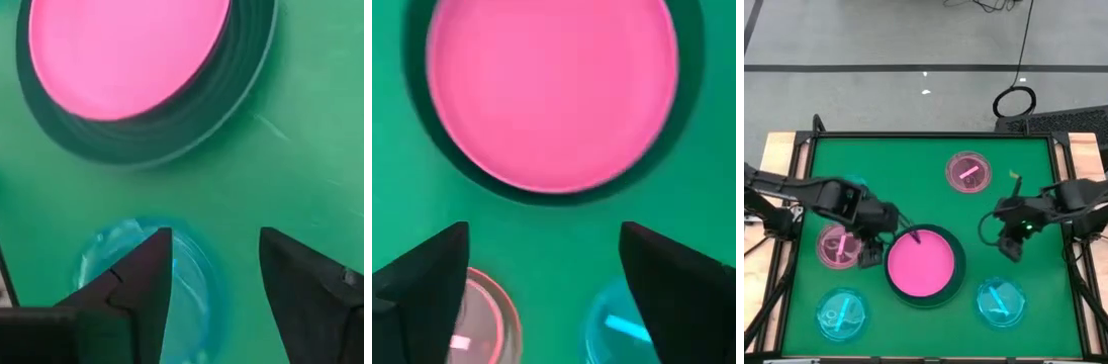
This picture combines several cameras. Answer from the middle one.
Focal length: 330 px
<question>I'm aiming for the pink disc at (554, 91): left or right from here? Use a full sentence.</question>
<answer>With the gripper as reference, the pink disc at (554, 91) sits to the right.</answer>
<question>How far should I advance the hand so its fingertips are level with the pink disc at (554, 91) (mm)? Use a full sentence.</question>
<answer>Depth-wise, along the approach, the pink disc at (554, 91) lies in front of the fingers by 196 mm.</answer>
